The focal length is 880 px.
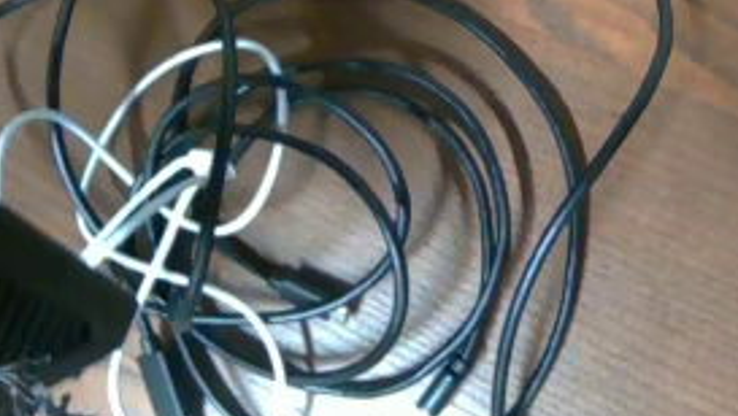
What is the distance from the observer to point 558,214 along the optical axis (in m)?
0.305

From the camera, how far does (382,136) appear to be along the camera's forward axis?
321 mm

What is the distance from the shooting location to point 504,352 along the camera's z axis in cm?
31.0

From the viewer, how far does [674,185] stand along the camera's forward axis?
300 mm

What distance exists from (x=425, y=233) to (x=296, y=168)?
0.056m

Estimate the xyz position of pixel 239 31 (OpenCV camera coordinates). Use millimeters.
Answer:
(-49, -69, 343)

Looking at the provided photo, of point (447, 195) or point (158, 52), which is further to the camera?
point (158, 52)

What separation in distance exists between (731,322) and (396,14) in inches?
6.44

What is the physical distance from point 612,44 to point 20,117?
23.6cm

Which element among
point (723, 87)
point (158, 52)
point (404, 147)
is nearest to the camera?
point (723, 87)

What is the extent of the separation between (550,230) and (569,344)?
4.1 cm

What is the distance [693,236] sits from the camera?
0.978 ft

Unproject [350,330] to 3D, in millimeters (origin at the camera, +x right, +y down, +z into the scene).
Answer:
(-6, 45, 329)

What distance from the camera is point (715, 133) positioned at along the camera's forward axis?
0.974 feet

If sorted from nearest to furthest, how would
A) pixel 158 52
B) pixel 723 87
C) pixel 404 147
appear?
pixel 723 87, pixel 404 147, pixel 158 52

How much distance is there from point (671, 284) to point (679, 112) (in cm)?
6.1

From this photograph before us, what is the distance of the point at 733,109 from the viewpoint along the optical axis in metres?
0.295

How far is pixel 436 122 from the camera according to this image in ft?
1.053

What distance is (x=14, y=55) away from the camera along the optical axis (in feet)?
1.209

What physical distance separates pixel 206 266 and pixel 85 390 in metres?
0.077

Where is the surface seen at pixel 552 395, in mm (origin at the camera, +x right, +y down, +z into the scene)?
(66, 66, 309)

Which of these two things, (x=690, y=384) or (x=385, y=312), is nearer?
(x=690, y=384)

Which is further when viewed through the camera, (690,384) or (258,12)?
(258,12)
